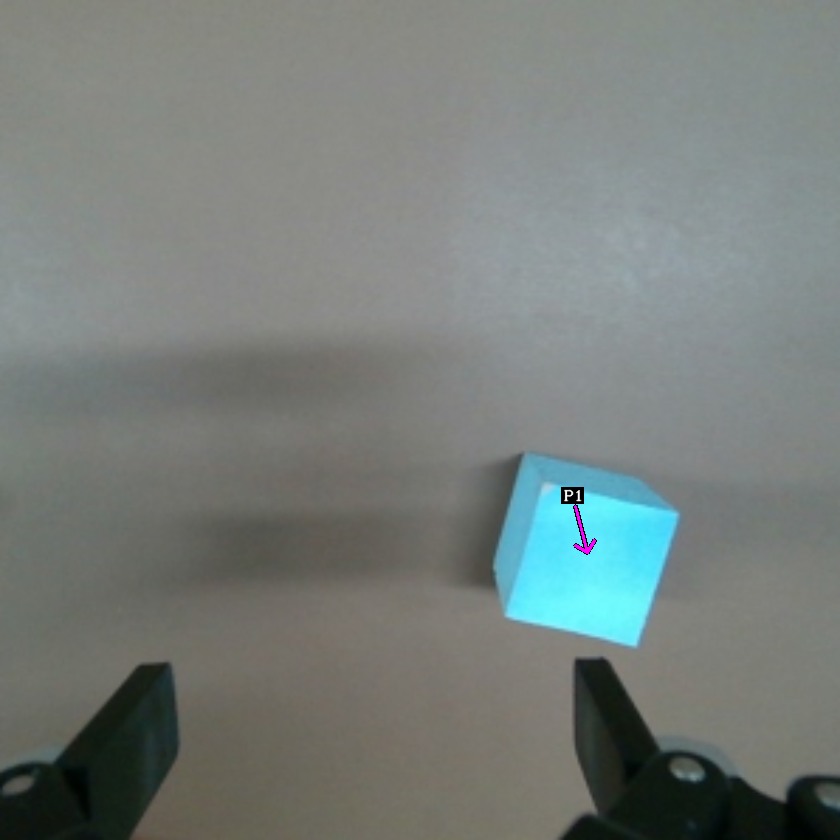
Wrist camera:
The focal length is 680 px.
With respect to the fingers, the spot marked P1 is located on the right.
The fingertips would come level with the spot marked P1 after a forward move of 115 millimeters.
